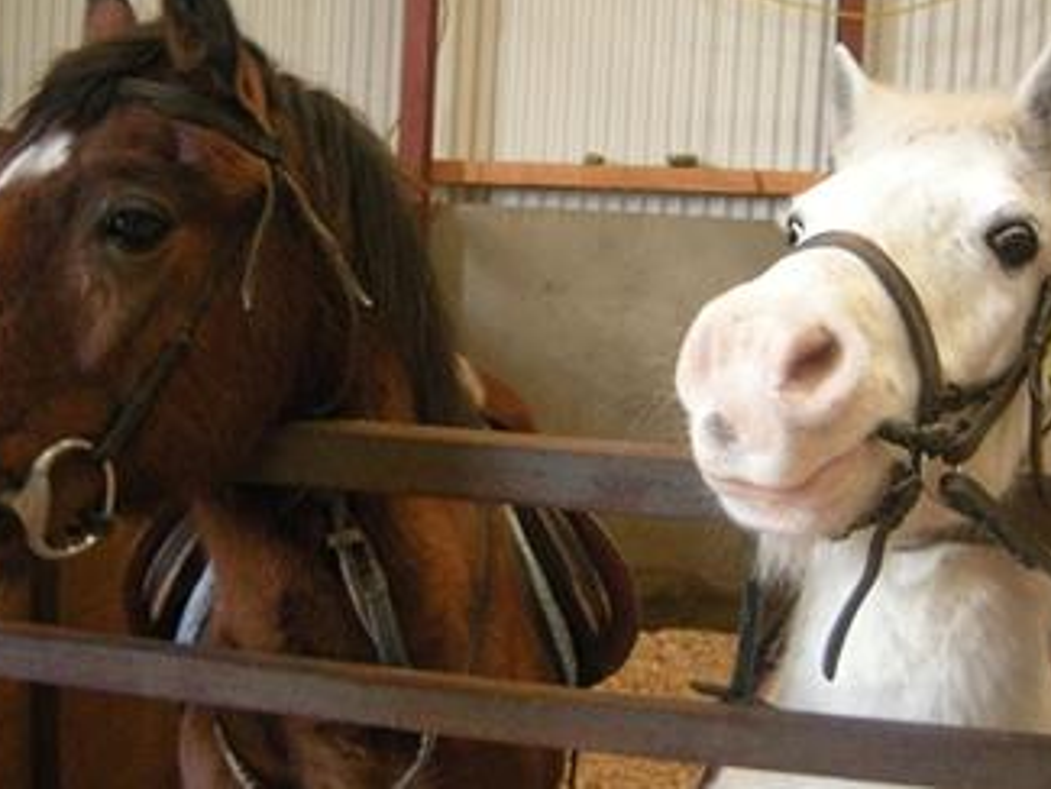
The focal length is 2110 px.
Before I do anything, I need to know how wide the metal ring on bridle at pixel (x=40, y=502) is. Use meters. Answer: about 0.078 m
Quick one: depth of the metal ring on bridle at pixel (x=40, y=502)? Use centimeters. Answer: about 153.9 cm
